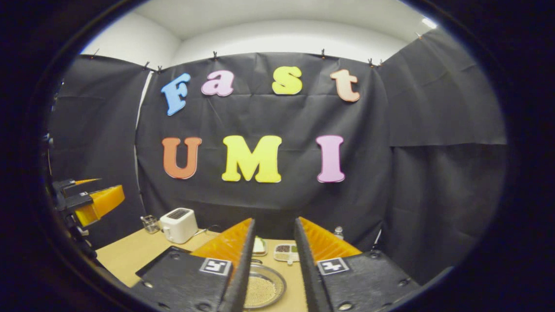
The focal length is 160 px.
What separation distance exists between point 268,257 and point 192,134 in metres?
0.926

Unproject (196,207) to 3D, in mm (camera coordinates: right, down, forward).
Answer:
(-538, 390, 892)

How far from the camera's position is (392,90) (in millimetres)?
761

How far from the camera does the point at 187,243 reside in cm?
59.0

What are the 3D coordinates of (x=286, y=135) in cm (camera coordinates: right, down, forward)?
(5.3, -13.8, 91.4)

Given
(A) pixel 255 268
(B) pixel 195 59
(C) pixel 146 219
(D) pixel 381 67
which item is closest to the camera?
(A) pixel 255 268

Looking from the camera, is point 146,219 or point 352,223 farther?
point 352,223

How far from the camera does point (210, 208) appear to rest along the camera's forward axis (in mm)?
899

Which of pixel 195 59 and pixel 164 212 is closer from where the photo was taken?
pixel 164 212

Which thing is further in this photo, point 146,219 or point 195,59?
point 195,59

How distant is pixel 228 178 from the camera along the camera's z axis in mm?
916

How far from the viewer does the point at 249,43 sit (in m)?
1.018

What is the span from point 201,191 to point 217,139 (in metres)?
0.396

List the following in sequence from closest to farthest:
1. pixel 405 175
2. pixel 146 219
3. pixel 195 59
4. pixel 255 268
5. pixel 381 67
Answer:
pixel 255 268 < pixel 146 219 < pixel 405 175 < pixel 381 67 < pixel 195 59

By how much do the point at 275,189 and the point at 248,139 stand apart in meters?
0.378

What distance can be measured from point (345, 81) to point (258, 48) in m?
0.751

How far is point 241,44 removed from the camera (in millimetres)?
1022

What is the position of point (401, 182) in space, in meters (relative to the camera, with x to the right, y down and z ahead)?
(0.739, 0.170, 0.711)

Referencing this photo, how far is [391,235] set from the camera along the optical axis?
2.256ft

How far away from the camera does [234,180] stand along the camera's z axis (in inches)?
36.01

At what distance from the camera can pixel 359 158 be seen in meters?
0.874

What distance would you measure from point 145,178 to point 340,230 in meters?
1.237

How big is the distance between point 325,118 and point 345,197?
55.8 cm
